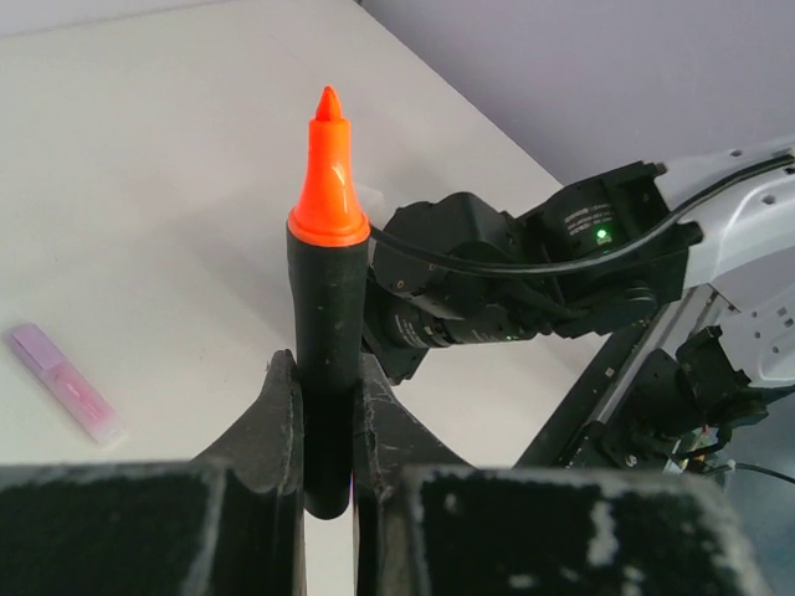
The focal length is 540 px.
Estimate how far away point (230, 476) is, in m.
0.035
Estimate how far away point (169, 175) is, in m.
0.559
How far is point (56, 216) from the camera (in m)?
0.489
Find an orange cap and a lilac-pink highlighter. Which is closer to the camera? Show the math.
Orange cap: pixel (327, 217), depth ≈ 9.4 cm
Lilac-pink highlighter: pixel (35, 348), depth ≈ 40.9 cm
Depths: 9.4 < 40.9
Closer to the camera: orange cap
